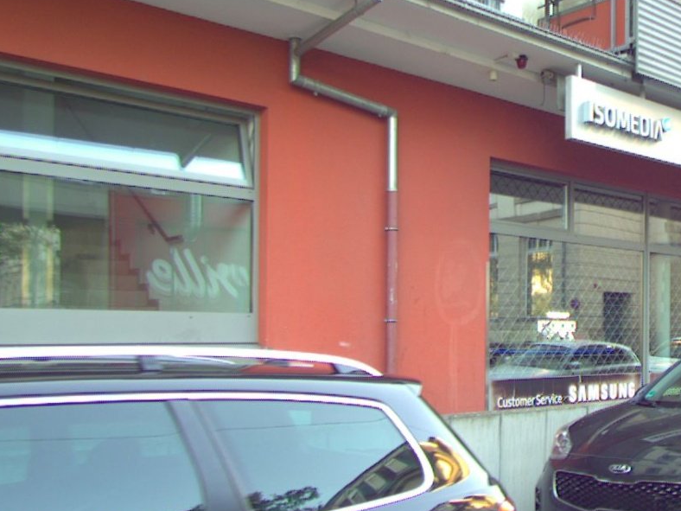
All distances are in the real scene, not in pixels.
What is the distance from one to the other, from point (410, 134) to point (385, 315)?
179 centimetres

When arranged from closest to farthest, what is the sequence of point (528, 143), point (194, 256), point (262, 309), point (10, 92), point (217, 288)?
point (10, 92), point (262, 309), point (217, 288), point (194, 256), point (528, 143)

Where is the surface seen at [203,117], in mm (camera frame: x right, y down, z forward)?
(-1172, -1152, 7830)

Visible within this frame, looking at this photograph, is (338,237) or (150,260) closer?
(338,237)

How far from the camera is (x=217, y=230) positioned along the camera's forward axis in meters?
8.38

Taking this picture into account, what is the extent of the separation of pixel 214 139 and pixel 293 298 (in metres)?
2.35

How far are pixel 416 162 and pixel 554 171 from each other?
230 cm

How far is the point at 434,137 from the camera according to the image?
29.2 feet

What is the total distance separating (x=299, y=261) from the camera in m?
7.89

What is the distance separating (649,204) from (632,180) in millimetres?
650

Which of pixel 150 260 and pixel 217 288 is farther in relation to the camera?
pixel 150 260

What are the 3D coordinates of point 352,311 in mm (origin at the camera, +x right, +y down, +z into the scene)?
(121, 517, 8188)

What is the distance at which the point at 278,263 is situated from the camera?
777cm

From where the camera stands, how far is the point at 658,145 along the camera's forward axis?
9119 millimetres

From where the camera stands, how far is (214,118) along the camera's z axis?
25.7ft

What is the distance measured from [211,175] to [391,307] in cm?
207

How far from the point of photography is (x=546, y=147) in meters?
9.89

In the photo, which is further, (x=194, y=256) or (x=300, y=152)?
(x=194, y=256)

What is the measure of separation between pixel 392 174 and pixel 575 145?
118 inches

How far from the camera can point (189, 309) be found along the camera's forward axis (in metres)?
7.37

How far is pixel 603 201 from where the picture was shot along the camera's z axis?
1263 centimetres

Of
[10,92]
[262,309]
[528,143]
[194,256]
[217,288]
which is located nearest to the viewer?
[10,92]

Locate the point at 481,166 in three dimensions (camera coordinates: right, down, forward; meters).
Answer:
(1.53, -0.92, 9.25)
